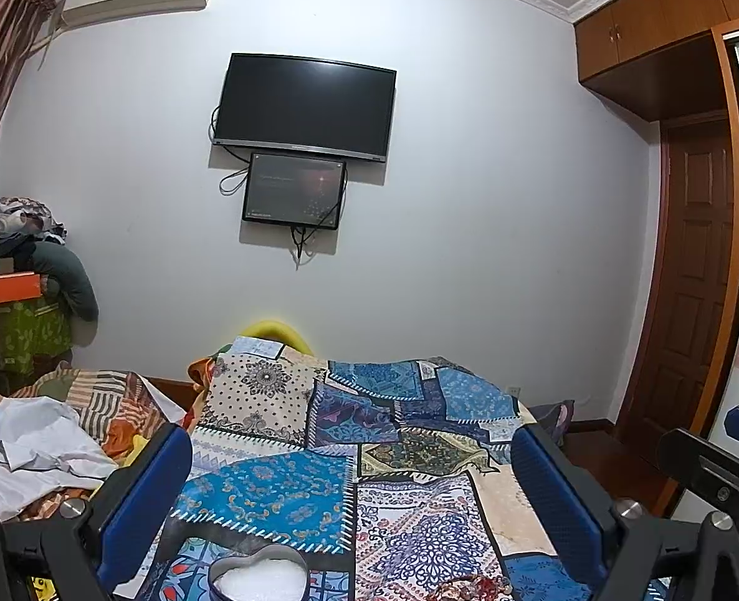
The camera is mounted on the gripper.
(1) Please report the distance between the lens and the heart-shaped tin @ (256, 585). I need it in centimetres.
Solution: 27.6
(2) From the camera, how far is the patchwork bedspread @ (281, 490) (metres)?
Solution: 0.454
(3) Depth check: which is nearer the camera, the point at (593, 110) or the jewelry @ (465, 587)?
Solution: jewelry @ (465, 587)
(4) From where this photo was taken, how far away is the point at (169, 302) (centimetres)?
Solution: 153.8
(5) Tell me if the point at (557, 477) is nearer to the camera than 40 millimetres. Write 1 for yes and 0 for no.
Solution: 0
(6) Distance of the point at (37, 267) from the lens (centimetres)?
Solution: 109.6
